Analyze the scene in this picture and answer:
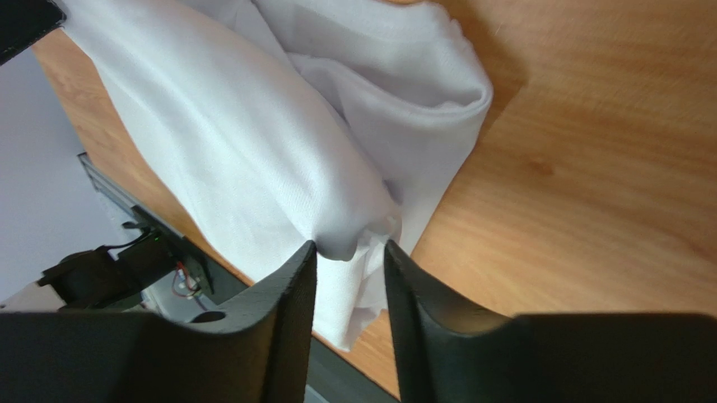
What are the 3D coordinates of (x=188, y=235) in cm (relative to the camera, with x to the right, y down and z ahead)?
(-22.0, 4.6, 47.8)

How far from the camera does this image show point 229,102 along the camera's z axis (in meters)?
0.152

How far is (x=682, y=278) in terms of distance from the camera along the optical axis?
126 millimetres

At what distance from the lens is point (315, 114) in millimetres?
148

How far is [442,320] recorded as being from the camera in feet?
0.219

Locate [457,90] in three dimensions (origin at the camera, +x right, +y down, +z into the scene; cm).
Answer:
(4.0, -4.2, 13.7)

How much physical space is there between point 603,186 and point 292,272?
112mm

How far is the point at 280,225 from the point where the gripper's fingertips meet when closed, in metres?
0.071

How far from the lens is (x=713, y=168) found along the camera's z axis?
0.106 m

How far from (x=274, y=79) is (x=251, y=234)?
0.375 feet

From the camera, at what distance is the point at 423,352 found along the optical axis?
0.233ft

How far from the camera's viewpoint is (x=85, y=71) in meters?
0.423

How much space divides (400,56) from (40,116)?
2.323 ft

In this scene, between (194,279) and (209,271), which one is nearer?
(209,271)

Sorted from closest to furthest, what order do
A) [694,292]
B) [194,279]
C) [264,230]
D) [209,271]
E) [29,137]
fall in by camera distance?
1. [694,292]
2. [264,230]
3. [209,271]
4. [194,279]
5. [29,137]

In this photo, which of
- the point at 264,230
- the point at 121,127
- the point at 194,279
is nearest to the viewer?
the point at 264,230

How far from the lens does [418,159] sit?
16.0 centimetres

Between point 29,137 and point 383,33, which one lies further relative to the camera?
point 29,137

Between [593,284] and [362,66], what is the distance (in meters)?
0.134

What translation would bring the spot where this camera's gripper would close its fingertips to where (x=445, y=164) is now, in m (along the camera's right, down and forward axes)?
(0.041, -0.033, 0.010)

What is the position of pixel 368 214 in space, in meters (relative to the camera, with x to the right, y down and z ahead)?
(0.006, 0.005, 0.143)

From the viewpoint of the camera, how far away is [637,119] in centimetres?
11.2

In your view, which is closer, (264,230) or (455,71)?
(455,71)

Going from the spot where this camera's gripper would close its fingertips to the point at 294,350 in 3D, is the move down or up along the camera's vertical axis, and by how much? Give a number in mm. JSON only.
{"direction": "down", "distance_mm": 23}

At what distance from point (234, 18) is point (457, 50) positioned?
0.114 meters

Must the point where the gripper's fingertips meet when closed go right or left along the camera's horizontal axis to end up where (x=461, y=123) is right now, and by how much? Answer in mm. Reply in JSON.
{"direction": "right", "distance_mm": 42}
